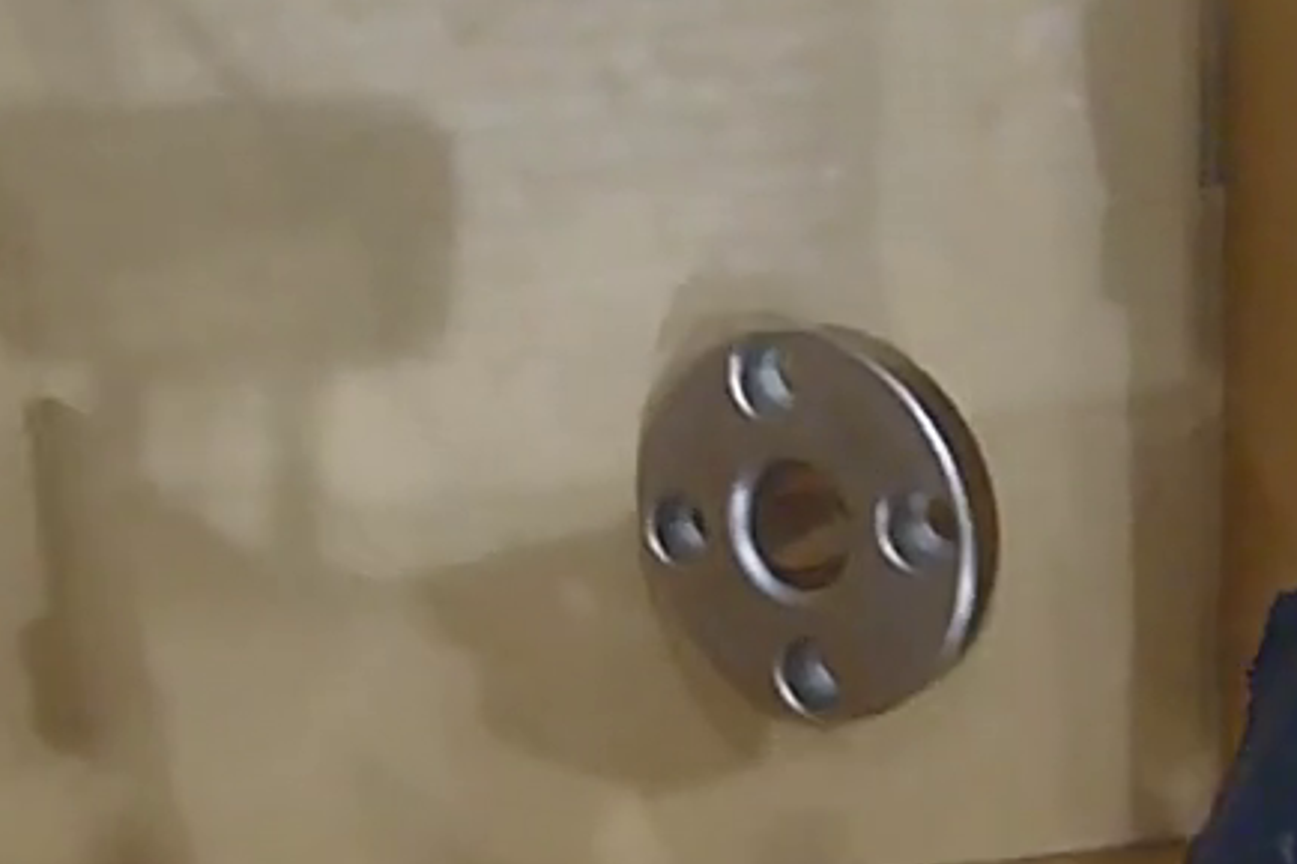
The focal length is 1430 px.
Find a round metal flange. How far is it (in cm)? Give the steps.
Location: (817, 506)
Edges: (817, 327), (817, 721)
Size in pixels = 721 - 327 = 394 px
True size ~ 5.8 cm
Depth = focal length * true size / size in pixels = 1430 * 5.8 / 394 = 21.1 cm
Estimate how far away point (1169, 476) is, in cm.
22.1
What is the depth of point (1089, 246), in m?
0.21
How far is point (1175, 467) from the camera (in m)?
0.22
